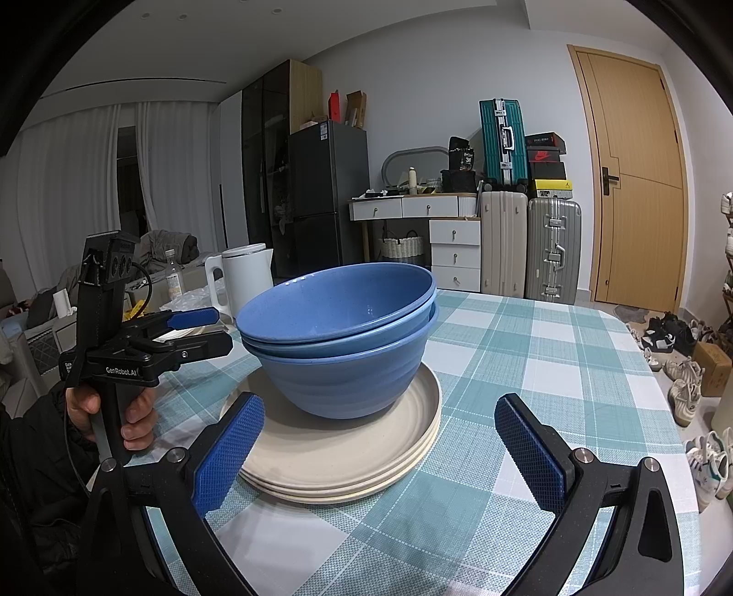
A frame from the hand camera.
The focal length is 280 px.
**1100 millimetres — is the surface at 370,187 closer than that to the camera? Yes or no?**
no

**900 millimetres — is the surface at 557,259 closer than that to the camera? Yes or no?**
no

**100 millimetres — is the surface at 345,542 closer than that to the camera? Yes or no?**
no

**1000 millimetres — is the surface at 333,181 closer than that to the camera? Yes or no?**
no

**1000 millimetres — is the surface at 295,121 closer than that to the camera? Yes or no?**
no

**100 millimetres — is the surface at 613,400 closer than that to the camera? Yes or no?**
no

